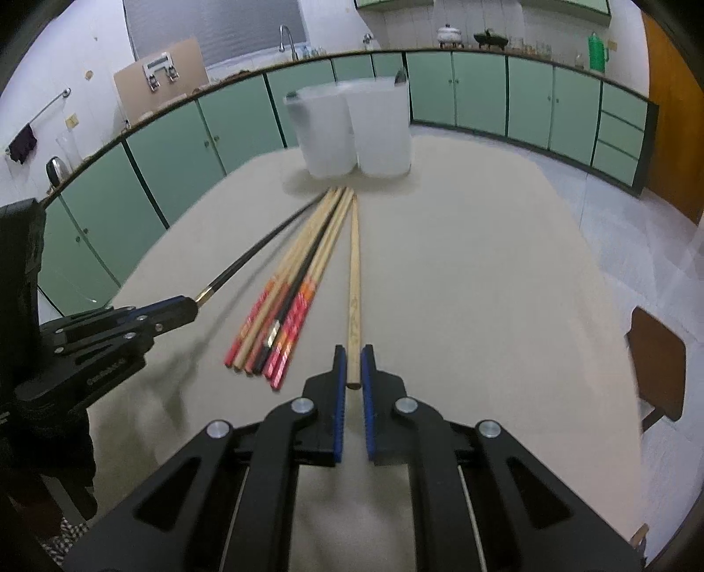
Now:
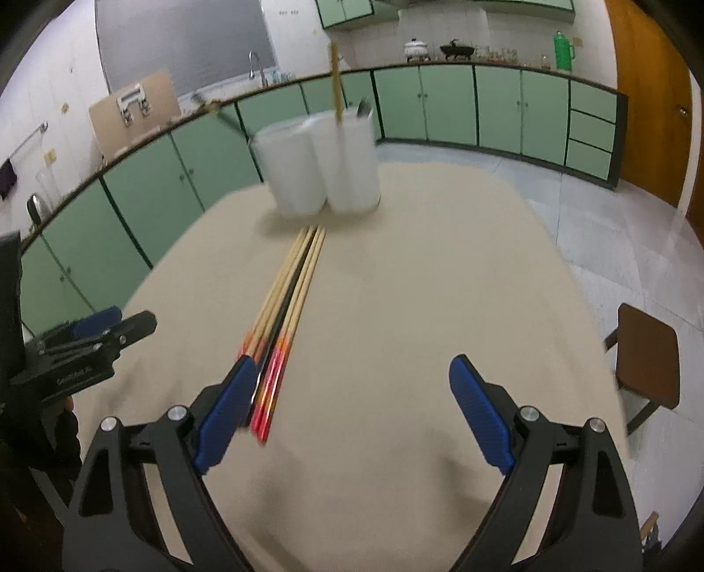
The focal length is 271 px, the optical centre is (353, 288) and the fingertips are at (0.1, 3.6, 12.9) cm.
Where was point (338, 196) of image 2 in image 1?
[369, 160]
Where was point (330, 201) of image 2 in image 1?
[361, 164]
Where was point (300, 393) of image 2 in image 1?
[320, 342]
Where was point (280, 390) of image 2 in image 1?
[299, 338]
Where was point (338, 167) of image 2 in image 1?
[372, 130]
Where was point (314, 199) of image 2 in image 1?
[344, 162]
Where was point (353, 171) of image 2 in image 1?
[386, 135]
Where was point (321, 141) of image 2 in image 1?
[357, 104]
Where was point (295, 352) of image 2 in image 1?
[318, 301]
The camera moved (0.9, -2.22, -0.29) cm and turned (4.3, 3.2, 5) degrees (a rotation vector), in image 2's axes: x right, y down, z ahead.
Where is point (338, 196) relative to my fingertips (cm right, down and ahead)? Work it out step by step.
Match in image 1: (369, 160)
Lens distortion: too large to triangulate
Estimated depth ≈ 32.7 cm
Right of the camera ≈ -1.9 cm
Down from the camera ≈ -11.6 cm
From the fingertips = (right, down, depth) − fingertips = (-1.9, -11.6, 32.7) − (0.1, 3.6, 12.9) = (-2.0, -15.2, 19.8) cm
If I closed now, would that point be between the fingertips? no
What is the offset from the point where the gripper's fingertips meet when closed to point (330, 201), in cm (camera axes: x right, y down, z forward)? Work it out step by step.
Match in image 1: (361, 164)
Lens distortion: too large to triangulate
Estimated depth ≈ 34.2 cm
Right of the camera ≈ -2.9 cm
Down from the camera ≈ -11.4 cm
From the fingertips = (right, down, depth) − fingertips = (-2.9, -11.4, 34.2) − (0.1, 3.6, 12.9) = (-3.0, -15.0, 21.3) cm
If I closed now, would that point be between the fingertips? no
